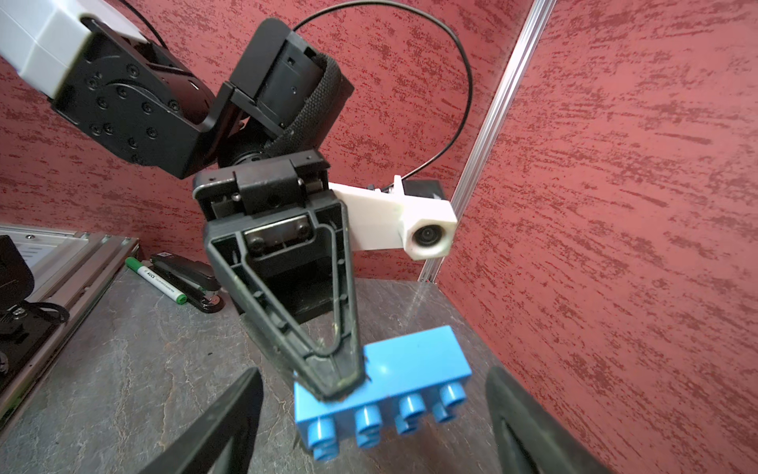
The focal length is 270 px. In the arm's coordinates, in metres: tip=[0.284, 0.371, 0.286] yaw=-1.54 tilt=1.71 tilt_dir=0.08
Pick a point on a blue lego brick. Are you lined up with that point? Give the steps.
Blue lego brick: at (417, 366)
Where the gripper would land, going straight down: (376, 383)
Gap right in the image ≈ 0.013 m
Gap up in the image ≈ 0.004 m
Image right, in the arm's axes = (cos(yaw), sin(yaw)) = (cos(-1.54), sin(-1.54)) = (0.031, -1.000)
Image up, in the arm's axes = (-sin(yaw), cos(yaw)) = (1.000, 0.031)
Move = gap right × image right + gap up × image up = 0.013 × (0.031, -1.000) + 0.004 × (1.000, 0.031) = (0.004, -0.013) m
New position = tip + move = (0.284, 0.371) + (0.004, -0.013) = (0.288, 0.358) m
Distance to move = √(0.004² + (-0.013)²) = 0.014 m
Lined up (within 0.02 m)? 0.014 < 0.02, so yes
